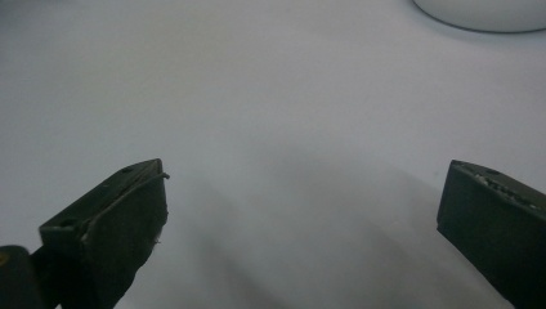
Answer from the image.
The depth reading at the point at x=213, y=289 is 0.11 m.
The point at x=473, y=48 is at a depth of 0.18 m.
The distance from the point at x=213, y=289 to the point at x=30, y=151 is 0.15 m.
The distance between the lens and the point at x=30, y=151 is 0.17 m.
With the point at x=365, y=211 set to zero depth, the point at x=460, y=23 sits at 0.06 m.
